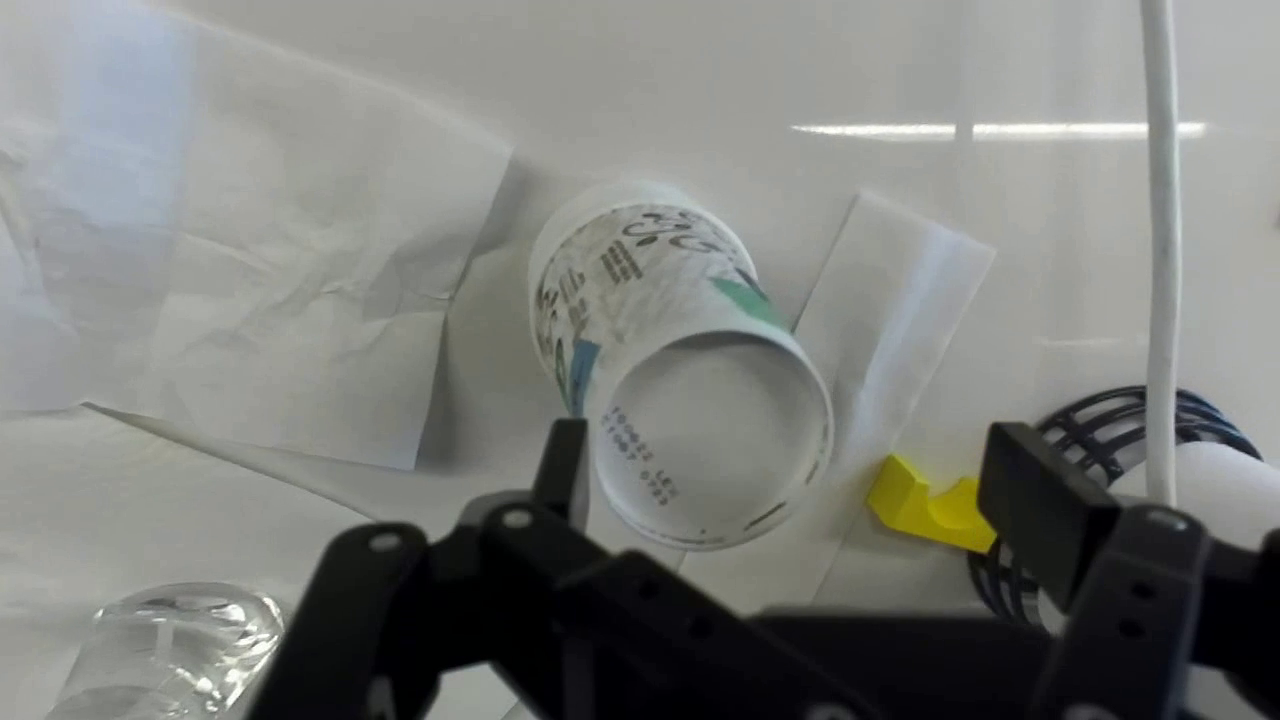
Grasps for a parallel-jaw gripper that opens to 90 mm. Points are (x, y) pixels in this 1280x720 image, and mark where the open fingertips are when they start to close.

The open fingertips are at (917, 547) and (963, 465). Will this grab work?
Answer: Yes

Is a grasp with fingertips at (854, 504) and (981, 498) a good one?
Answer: Yes

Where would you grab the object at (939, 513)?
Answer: [[913, 540], [949, 468]]

